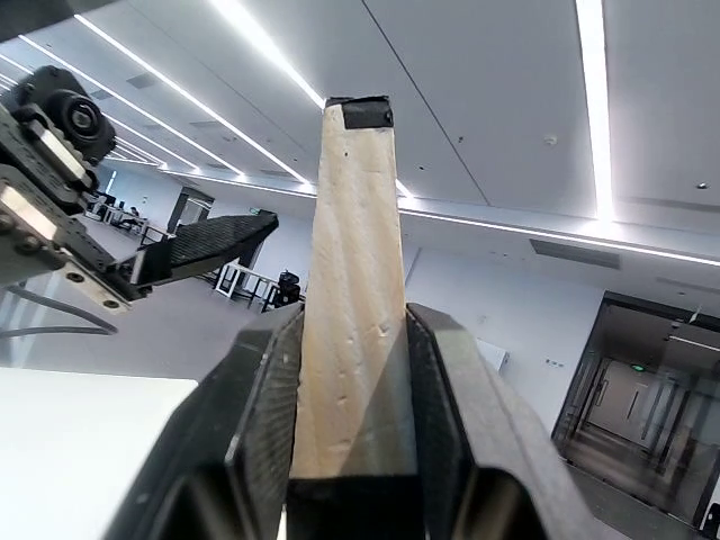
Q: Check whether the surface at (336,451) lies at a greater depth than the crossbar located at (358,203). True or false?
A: false
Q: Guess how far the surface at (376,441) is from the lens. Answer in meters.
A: Roughly 0.079 m from the viewpoint.
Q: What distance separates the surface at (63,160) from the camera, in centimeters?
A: It's about 16.7 cm away.
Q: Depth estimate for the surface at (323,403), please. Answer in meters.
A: It's about 0.083 m away.
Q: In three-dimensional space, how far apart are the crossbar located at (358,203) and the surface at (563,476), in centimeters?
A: I'd say 8.5 cm.
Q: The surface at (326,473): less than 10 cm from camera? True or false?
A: true
